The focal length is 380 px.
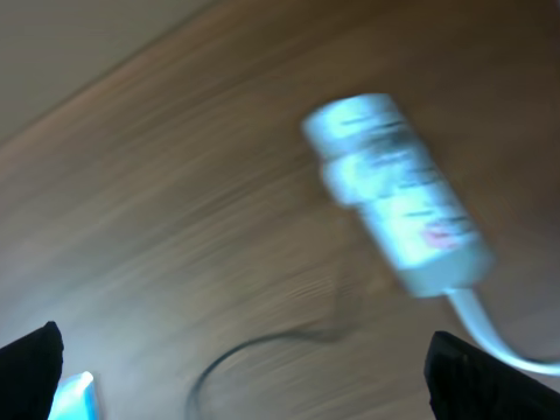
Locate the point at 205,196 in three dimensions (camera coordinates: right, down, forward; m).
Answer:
(-0.083, -0.015, 0.416)

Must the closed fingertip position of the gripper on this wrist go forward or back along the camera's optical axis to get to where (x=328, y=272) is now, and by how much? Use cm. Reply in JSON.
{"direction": "forward", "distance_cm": 29.1}

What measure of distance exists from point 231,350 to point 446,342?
324 millimetres

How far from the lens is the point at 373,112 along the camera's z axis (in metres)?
0.391

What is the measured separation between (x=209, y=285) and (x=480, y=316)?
0.260m

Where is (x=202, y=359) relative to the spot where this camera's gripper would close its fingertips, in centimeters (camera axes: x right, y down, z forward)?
(-7.1, 12.0, 28.9)

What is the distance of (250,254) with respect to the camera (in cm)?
39.8

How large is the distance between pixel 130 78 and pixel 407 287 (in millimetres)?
400

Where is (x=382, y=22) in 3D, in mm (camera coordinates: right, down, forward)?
(112, -207, 429)

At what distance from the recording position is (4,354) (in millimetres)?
70

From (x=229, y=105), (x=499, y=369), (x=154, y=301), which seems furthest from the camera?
(x=229, y=105)

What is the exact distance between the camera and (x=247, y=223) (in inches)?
15.93

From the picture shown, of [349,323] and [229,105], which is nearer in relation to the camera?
[349,323]

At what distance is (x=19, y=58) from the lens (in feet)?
1.277

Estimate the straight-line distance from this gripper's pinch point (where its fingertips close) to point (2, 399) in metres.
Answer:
0.052

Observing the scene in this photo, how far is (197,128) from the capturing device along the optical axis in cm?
43.3

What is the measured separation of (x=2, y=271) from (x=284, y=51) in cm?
42.9

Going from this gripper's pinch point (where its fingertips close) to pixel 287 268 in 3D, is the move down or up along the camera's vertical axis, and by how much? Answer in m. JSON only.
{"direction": "down", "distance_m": 0.026}

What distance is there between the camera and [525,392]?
0.223 ft

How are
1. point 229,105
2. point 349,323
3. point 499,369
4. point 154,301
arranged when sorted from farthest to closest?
point 229,105 → point 154,301 → point 349,323 → point 499,369

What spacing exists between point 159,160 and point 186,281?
0.144 meters

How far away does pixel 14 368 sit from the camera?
0.071 m

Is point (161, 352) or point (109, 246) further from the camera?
point (109, 246)

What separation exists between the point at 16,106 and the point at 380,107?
432 mm

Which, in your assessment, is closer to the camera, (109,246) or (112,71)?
(109,246)

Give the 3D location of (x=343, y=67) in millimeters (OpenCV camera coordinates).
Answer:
(69, -158, 424)

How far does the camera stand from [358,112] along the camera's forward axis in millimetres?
389
